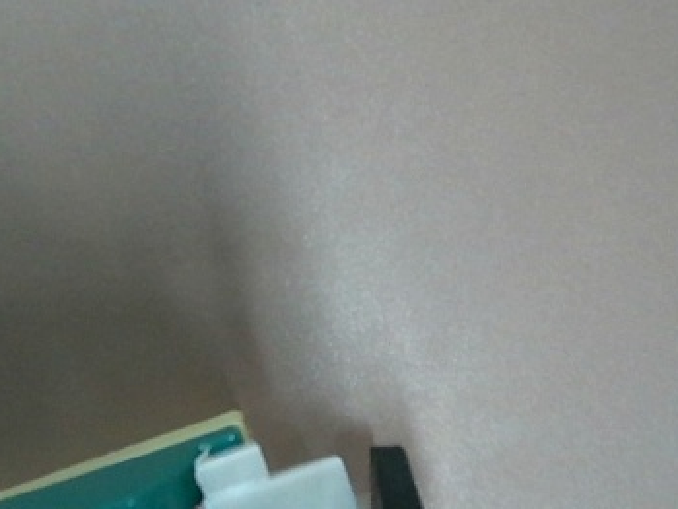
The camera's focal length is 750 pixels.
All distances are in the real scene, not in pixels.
1. Measure how far point [550, 280] and point [241, 325] are from each other.
7.6 cm.
2. If you stretched a string from point [39, 461] straight to point [443, 197], how long would it be?
11.2 cm.
3. Estimate the true distance between point [259, 247] and point [410, 375].
4.7 cm.
4. Estimate the camera's range to point [410, 375].
18.0 cm.
5. Could you estimate how far point [94, 53] is from the camera?
17.3 cm.
6. Depth reading at point [443, 197]?
18.4 cm.
7. Report the depth value at point [550, 280].
18.6 cm.
